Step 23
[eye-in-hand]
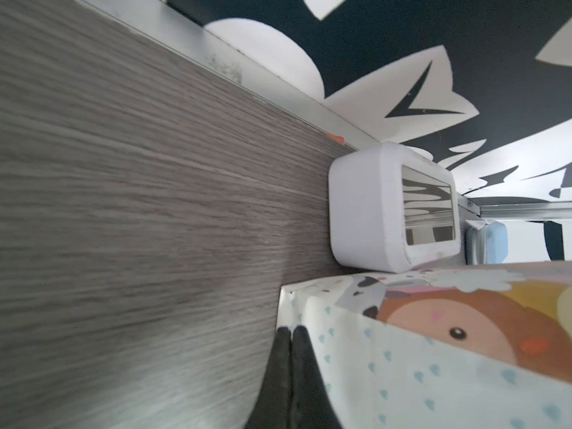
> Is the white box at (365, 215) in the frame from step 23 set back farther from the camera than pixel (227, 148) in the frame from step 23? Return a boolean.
True
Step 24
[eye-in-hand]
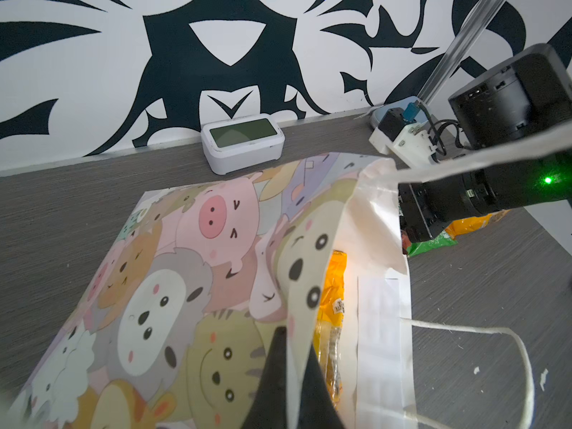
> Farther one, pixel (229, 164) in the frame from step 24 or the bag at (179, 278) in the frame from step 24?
It would be pixel (229, 164) in the frame from step 24.
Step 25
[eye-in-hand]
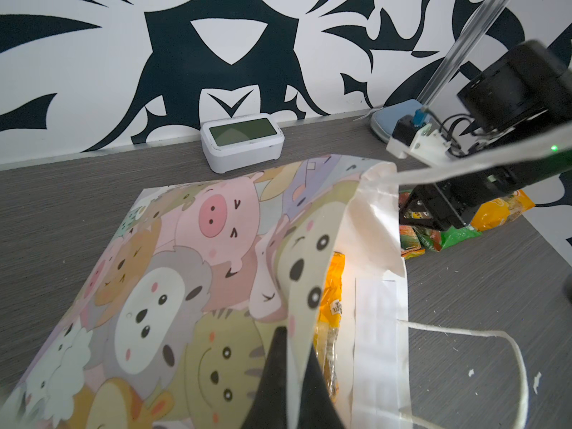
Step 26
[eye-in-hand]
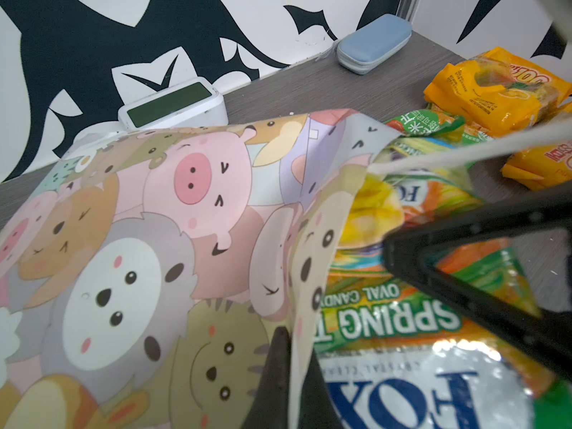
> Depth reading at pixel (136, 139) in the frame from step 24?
About 0.423m from the camera.
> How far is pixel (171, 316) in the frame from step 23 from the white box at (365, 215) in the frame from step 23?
I get 0.114m.
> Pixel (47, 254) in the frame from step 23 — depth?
Maybe 0.075m.
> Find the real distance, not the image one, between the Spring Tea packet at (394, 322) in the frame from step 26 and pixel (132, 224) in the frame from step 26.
That's roughly 0.162m.
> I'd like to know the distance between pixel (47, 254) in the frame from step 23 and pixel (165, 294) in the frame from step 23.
It comes to 0.038m.
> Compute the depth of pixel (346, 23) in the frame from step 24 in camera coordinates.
Approximately 0.434m.
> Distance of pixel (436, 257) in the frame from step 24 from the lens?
It's 0.421m away.
